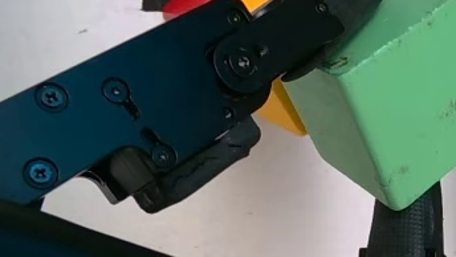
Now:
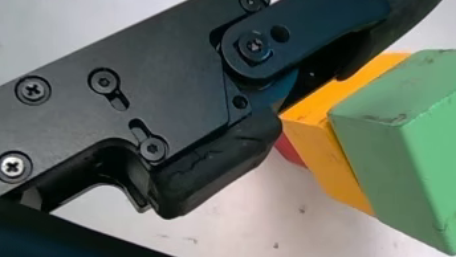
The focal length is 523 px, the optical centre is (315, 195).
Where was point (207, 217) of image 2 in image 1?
hidden
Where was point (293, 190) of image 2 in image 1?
hidden
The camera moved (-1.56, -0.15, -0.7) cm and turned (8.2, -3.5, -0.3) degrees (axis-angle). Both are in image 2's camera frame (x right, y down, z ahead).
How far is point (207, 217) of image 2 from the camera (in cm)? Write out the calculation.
In image 1: hidden, so can't triangulate
Estimated depth ≈ 26.4 cm
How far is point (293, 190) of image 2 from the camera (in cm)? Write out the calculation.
In image 1: hidden, so can't triangulate
Estimated depth ≈ 28.1 cm
